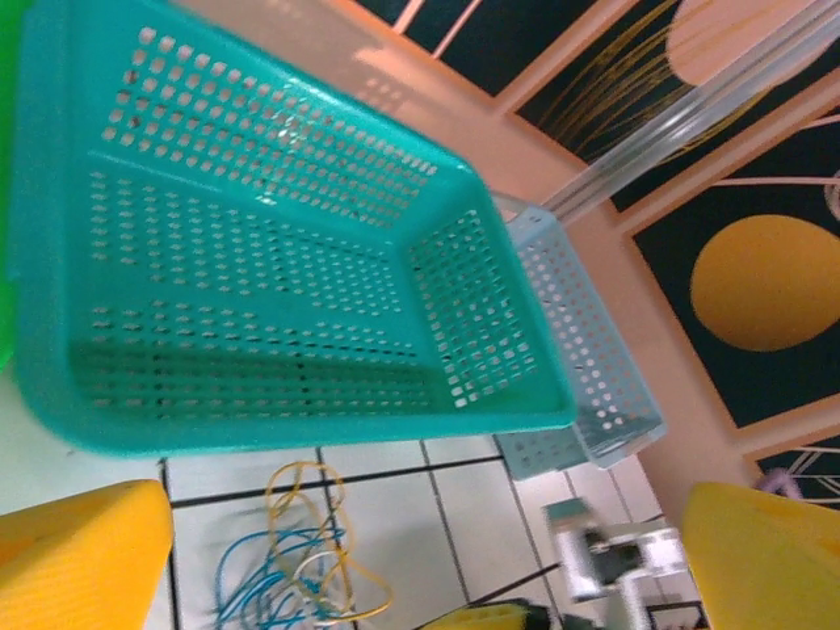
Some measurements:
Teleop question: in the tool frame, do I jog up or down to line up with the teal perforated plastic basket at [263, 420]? down
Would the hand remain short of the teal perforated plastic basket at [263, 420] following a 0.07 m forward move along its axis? yep
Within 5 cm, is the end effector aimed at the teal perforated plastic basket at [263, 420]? nope
